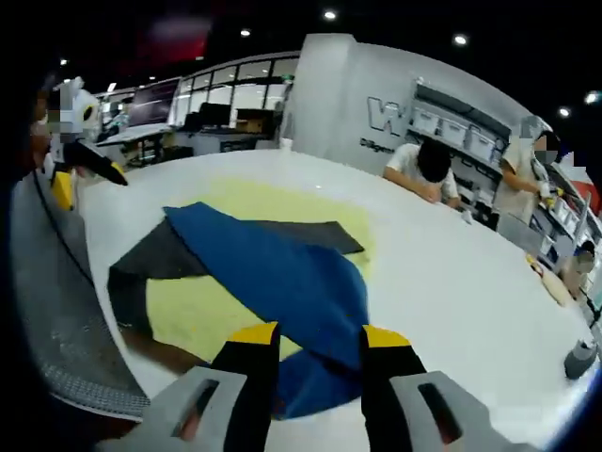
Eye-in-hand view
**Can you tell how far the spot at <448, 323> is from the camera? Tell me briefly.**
The spot at <448, 323> has a depth from the camera of 198 mm.

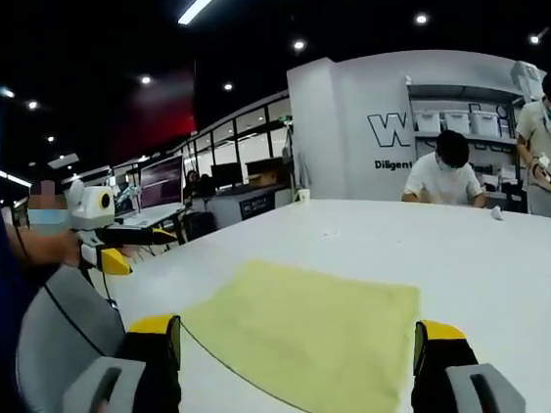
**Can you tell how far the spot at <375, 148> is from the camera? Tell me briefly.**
The spot at <375, 148> has a depth from the camera of 2375 mm.

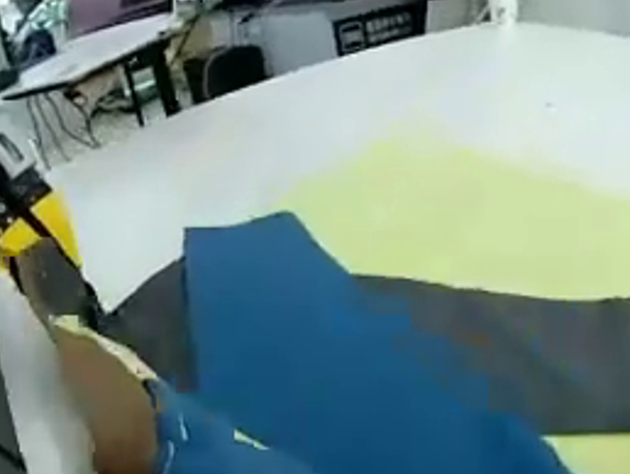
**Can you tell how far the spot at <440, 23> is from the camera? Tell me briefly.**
The spot at <440, 23> has a depth from the camera of 2493 mm.

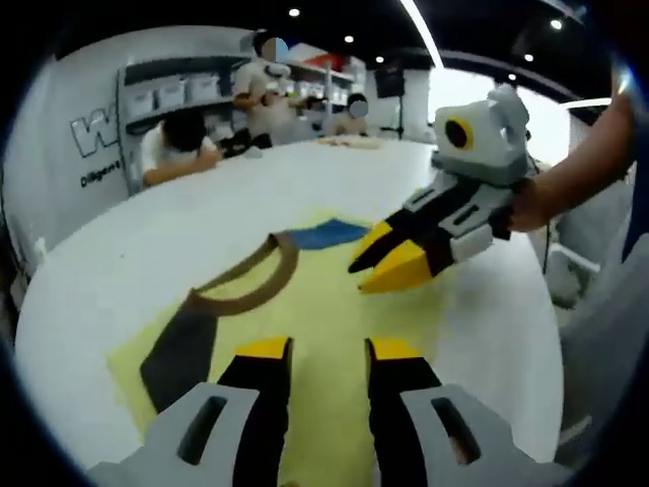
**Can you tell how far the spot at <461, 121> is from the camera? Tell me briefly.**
The spot at <461, 121> has a depth from the camera of 118 mm.

